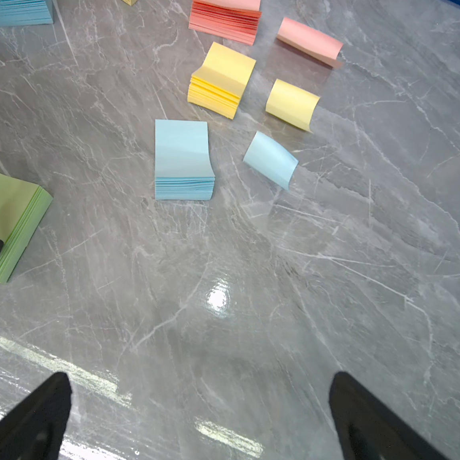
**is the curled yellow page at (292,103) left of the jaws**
no

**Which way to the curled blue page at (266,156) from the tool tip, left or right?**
right

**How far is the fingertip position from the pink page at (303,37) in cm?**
36.4cm

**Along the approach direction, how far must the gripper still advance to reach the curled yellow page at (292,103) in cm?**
26.0cm

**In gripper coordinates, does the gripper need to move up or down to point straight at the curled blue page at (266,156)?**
up

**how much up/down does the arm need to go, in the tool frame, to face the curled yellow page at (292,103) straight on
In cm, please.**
7.5cm up

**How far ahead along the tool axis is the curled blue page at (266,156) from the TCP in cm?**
21.2cm

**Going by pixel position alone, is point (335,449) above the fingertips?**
no

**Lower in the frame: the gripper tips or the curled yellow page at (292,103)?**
the gripper tips

